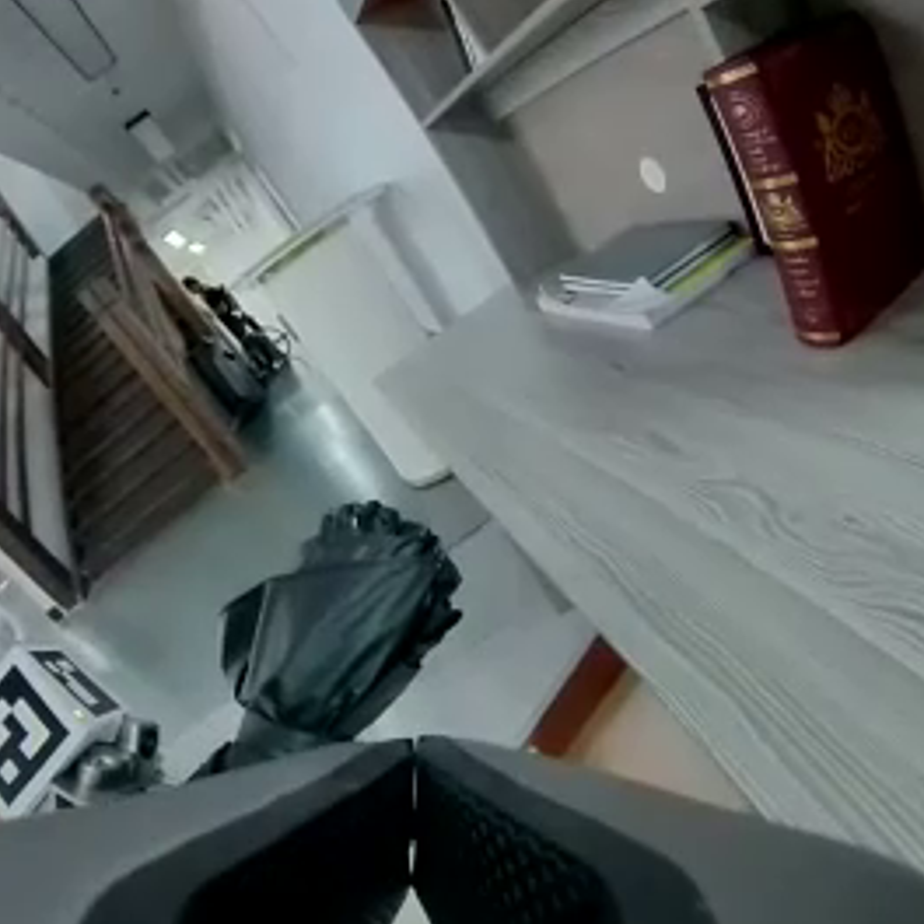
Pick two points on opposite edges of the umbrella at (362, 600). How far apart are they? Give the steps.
Actual size: about 13.8 cm
Endpoints: (246, 717), (431, 532)
Size in the image = sqrt((431 - 246)^2 + (717 - 532)^2) = 262 px
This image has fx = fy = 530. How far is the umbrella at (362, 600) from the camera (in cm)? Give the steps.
Depth = focal length * actual size / size in the image = 530 * 13.8 / 262 = 27.9 cm
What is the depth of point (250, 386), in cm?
391.9
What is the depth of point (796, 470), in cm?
28.4
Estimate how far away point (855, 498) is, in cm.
24.4
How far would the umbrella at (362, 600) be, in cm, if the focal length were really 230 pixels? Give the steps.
Depth = focal length * actual size / size in the image = 230 * 13.8 / 262 = 12.1 cm
